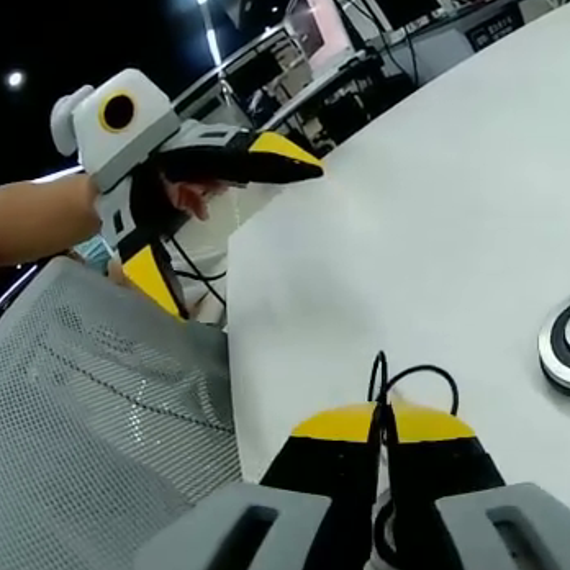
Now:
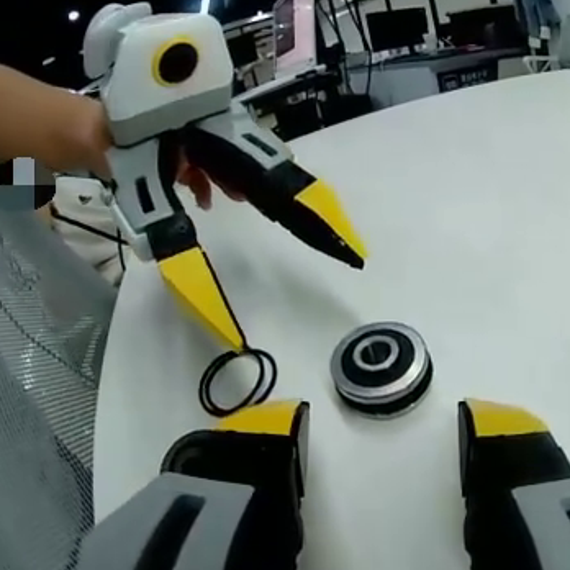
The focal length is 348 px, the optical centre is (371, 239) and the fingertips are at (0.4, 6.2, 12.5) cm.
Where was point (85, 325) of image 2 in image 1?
[196, 375]
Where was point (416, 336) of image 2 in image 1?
out of view
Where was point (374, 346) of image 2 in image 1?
out of view
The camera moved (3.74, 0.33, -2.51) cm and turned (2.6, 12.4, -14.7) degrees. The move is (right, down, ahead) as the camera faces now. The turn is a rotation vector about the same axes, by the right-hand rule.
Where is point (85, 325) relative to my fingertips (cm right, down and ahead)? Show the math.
Same point in image 1: (196, 375)
Lens distortion: too large to triangulate
Depth ≈ 21.9 cm
Right of the camera ≈ -24.8 cm
Down from the camera ≈ 7.4 cm
From the fingertips = (right, down, depth) − fingertips = (-24.8, 7.4, 21.9) − (0.4, 6.2, 12.5) = (-25.2, 1.2, 9.4) cm
Between the fingers? no
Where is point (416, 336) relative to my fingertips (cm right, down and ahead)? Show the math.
Same point in image 1: out of view, so can't triangulate
Depth ≈ 14.3 cm
Right of the camera = (x − centre x) × depth / focal length = (416 − 371) × 14.3 / 348 = 1.8 cm
Down from the camera = (y − centre y) × depth / focal length = (336 − 239) × 14.3 / 348 = 4.0 cm
From the fingertips = (right, down, depth) − fingertips = (1.8, 4.0, 14.3) − (0.4, 6.2, 12.5) = (1.4, -2.2, 1.8) cm
Between the fingers? no
